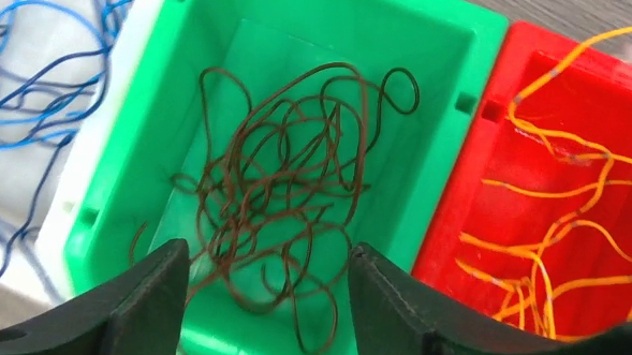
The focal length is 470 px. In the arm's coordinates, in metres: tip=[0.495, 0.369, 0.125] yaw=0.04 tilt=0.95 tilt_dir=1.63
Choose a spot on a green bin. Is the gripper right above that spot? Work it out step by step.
Green bin: pixel (278, 6)
Spot straight below the gripper: (273, 243)
Error right in the image ~ 0.003 m
Error up in the image ~ 0.107 m
Image right, in the arm's axes = (cos(yaw), sin(yaw)) = (cos(0.04), sin(0.04)) = (0.999, 0.040)
Image up, in the arm's axes = (-sin(yaw), cos(yaw)) = (-0.040, 0.999)
Move = error right * image right + error up * image up = 0.003 * (0.999, 0.040) + 0.107 * (-0.040, 0.999) = (-0.001, 0.107) m
New position = tip + move = (0.495, 0.369) + (-0.001, 0.107) = (0.494, 0.476) m
Distance to move = sqrt((-0.001)**2 + 0.107**2) = 0.107 m
Lined up (within 0.02 m)? 0.107 >= 0.02, so no
